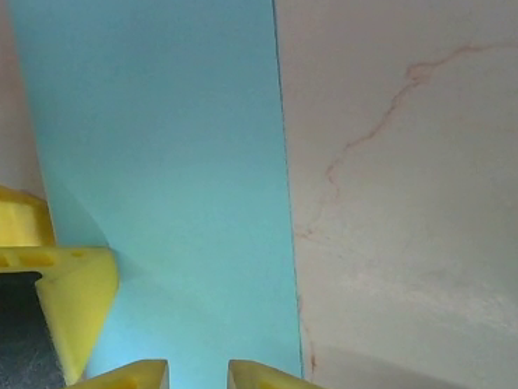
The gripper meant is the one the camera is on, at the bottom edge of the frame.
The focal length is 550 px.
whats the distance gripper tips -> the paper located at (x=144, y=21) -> It measures 9.6 centimeters.
